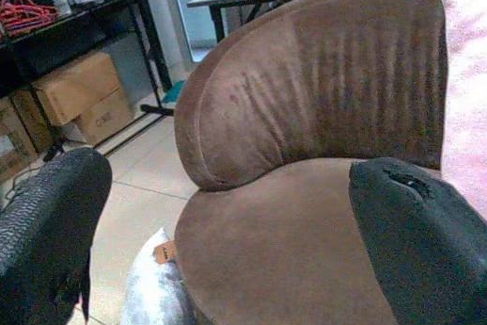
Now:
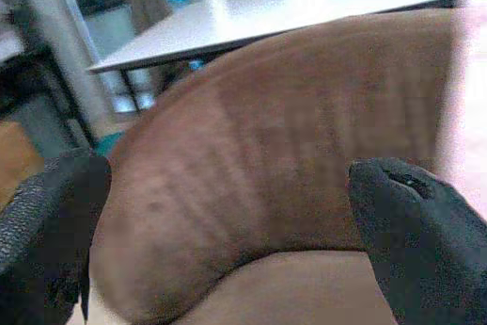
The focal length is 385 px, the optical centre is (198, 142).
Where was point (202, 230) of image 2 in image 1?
[265, 125]
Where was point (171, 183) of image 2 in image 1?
[248, 84]
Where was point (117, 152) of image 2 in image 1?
[207, 57]
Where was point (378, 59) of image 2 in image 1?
[430, 3]
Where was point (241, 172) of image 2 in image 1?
[302, 86]
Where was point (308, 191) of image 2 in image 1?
[354, 106]
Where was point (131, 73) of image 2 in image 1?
[221, 9]
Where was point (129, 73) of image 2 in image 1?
[219, 9]
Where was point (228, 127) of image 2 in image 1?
[298, 49]
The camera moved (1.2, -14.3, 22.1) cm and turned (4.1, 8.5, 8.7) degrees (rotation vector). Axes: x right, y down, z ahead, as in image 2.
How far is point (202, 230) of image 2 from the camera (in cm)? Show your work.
Same point in image 1: (265, 125)
Lens distortion: small
Corrected for the turn = (265, 125) rotated by (-4.1, -8.5, -8.7) degrees = (206, 147)
Shift in y = 147 - 230 = -83 px
Pixels from centre = 147 - 142 = 5 px
Depth = (focal length * move down - pixels from centre * move ahead) / shift = (385 * (-14.3) - 5 * 22.1) / (-83) = (-5505.5 - 110.5) / (-83) = -5616 / (-83) = 67.7 cm
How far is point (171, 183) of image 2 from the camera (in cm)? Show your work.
Same point in image 1: (248, 84)
Lens distortion: small
Corrected for the turn = (248, 84) rotated by (-4.1, -8.5, -8.7) degrees = (184, 110)
Shift in y = 110 - 183 = -73 px
Pixels from centre = 110 - 142 = -32 px
Depth = (focal length * move down - pixels from centre * move ahead) / shift = (385 * (-14.3) - (-32) * 22.1) / (-73) = (-5505.5 - (-707.2)) / (-73) = -4798.3 / (-73) = 65.7 cm
